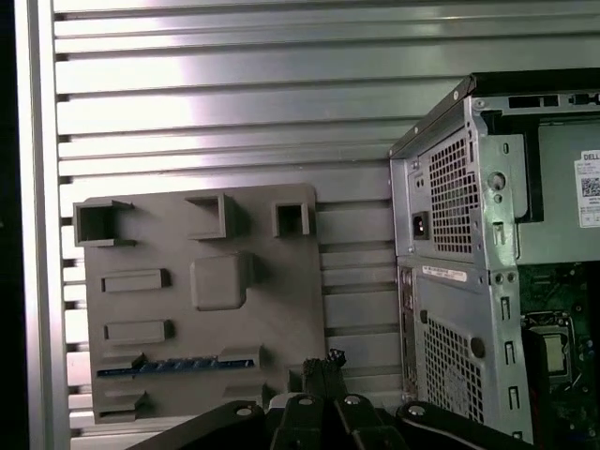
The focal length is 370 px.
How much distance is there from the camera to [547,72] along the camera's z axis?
189mm

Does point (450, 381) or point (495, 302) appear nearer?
point (495, 302)

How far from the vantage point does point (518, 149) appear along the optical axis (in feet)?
0.621

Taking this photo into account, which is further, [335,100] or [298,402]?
[335,100]

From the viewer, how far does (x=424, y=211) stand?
305 millimetres

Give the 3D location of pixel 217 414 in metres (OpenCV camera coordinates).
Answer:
(-0.023, 0.053, 0.106)

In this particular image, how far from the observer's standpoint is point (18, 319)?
0.353m

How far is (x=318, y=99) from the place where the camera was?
1.178 ft

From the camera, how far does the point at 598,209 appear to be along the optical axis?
0.202 m

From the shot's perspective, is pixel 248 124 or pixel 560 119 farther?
pixel 248 124

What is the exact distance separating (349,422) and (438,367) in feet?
0.588

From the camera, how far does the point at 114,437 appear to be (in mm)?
344

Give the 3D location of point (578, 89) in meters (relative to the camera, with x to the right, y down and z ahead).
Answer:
(0.147, -0.074, 0.193)

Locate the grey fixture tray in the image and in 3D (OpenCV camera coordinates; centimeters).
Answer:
(281, 281), at (-1.6, 4.8, 34.7)

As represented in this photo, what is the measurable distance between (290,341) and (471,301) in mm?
186

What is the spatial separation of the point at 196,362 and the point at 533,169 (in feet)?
0.966

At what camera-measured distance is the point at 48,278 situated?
34.9 centimetres

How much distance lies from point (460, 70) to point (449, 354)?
276mm
